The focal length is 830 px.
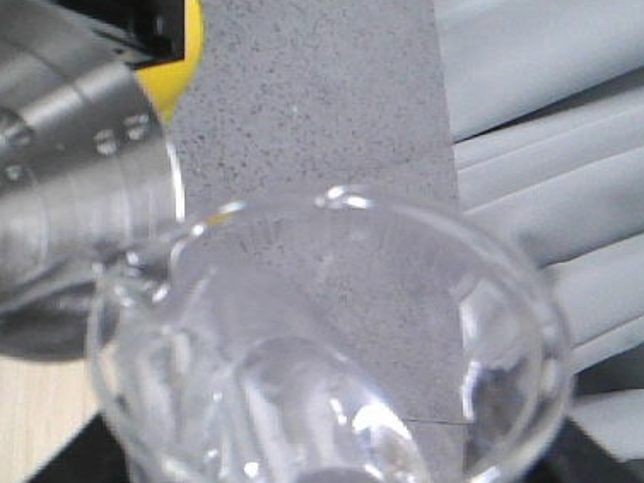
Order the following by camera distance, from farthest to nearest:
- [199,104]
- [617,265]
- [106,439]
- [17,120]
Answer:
[617,265], [199,104], [17,120], [106,439]

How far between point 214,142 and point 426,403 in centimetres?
26.5

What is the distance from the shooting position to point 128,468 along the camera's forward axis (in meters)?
0.092

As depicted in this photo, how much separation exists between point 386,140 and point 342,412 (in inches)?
15.71

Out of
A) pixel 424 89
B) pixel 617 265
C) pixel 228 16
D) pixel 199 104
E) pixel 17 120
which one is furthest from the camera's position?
pixel 424 89

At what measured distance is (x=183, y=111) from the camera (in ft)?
1.172

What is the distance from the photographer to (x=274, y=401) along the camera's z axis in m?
0.124

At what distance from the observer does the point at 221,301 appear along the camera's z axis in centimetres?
11.1

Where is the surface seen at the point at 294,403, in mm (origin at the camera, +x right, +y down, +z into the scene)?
(-4, 24, 125)

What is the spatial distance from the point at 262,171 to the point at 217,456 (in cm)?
28.6

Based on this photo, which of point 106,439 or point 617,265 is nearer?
point 106,439

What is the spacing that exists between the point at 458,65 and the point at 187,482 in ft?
1.875

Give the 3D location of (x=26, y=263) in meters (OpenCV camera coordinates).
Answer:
(-0.042, 0.003, 0.119)

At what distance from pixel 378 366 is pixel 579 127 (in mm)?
464

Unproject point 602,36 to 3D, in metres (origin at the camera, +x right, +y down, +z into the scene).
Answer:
(0.187, -0.137, 0.554)

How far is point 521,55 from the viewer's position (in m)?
0.588

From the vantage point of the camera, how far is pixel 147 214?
122 millimetres

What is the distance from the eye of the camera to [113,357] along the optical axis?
0.101 m

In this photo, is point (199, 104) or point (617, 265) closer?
point (199, 104)

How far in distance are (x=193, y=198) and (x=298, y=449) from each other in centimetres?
23.6

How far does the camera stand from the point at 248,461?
0.393 feet

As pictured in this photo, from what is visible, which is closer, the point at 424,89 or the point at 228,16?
the point at 228,16

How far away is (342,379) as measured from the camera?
0.417 feet
